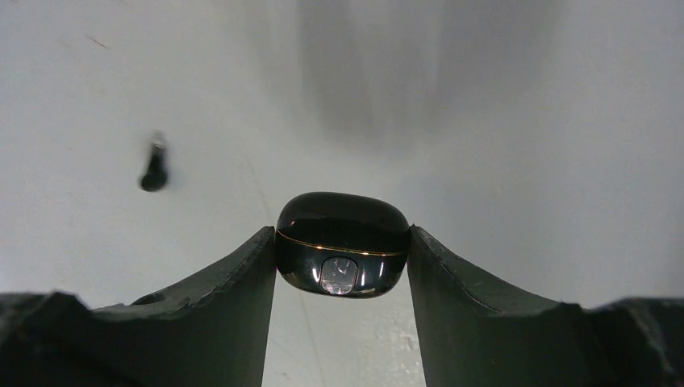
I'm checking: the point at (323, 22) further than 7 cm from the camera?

yep

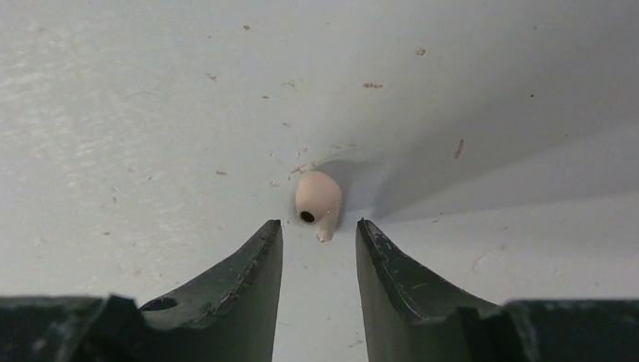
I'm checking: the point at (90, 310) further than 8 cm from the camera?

nope

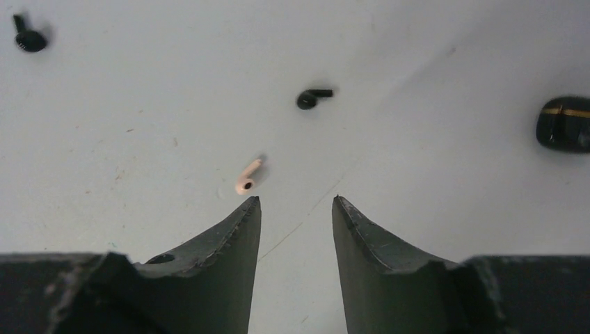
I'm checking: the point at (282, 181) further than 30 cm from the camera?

nope

